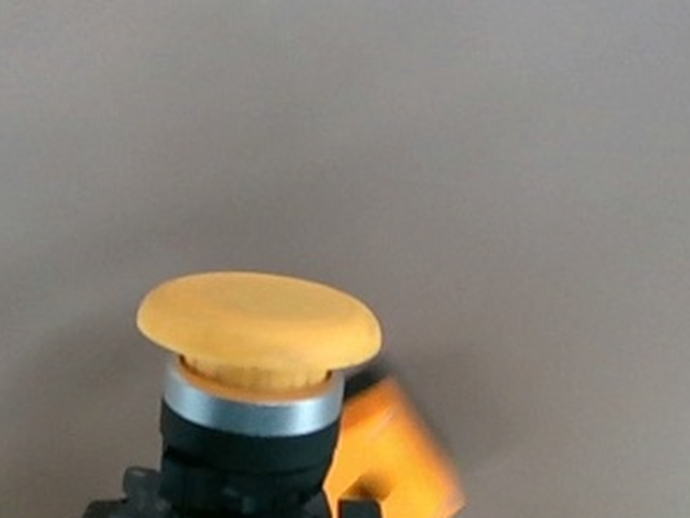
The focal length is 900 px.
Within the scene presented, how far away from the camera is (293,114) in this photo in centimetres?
48.7

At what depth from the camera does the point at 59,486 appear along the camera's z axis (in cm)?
57.2

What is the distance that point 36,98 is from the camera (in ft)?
1.575

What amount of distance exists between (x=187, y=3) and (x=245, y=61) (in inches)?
1.69

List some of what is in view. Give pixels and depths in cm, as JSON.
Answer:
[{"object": "yellow button", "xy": [256, 321], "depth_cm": 14.7}]

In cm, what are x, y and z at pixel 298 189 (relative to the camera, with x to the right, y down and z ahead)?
(-2.7, -3.9, 50.2)

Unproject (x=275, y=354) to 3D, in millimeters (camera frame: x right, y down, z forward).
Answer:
(-11, 15, 140)

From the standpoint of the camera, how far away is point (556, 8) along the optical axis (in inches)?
18.46

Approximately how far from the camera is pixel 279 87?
481 mm

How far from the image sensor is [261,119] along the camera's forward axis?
1.599 ft

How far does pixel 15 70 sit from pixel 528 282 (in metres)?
0.311

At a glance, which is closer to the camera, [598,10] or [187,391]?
[187,391]

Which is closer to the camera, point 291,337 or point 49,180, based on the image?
point 291,337

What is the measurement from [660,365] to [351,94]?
0.813 feet

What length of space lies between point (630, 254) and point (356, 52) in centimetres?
19.5

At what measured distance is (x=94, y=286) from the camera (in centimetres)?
52.1

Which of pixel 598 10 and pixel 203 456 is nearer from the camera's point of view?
pixel 203 456

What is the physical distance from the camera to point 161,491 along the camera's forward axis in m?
0.146
